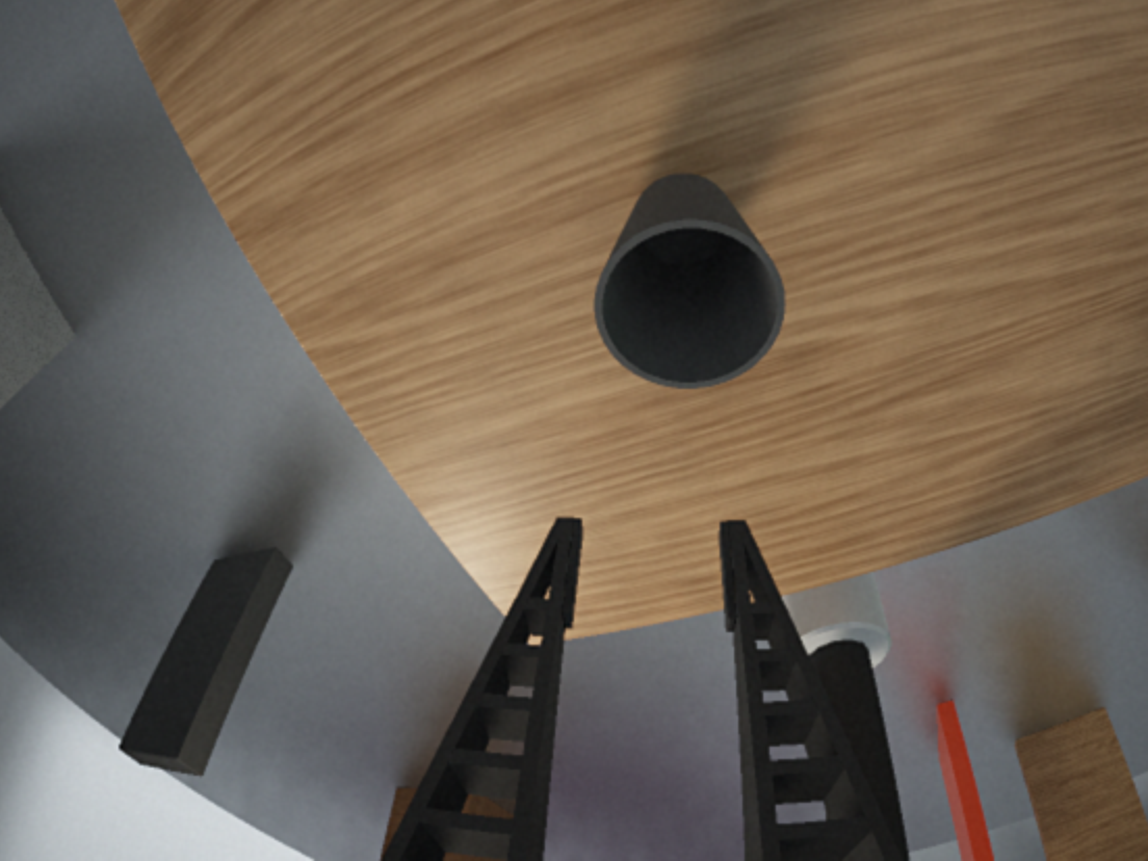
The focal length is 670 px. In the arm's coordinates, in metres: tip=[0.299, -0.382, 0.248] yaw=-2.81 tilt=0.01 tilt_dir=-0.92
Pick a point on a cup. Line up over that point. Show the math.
Cup: at (689, 288)
Going straight down, the gripper lands at: (657, 216)
Offset right in the image ≈ 0.015 m
Offset up in the image ≈ -0.027 m
Image right, in the arm's axes = (cos(yaw), sin(yaw)) = (cos(-2.81), sin(-2.81)) = (-0.946, -0.326)
Image up, in the arm's axes = (-sin(yaw), cos(yaw)) = (0.326, -0.946)
Move = offset right × image right + offset up × image up = 0.015 × (-0.946, -0.326) + (-0.027) × (0.326, -0.946) = (-0.023, 0.021) m
Goal = tip + move = (0.299, -0.382) + (-0.023, 0.021) = (0.276, -0.361) m
Distance to move = √((-0.023)² + 0.021²) = 0.031 m
Lined up before the move (within 0.02 m)? 0.031 ≥ 0.02, so no
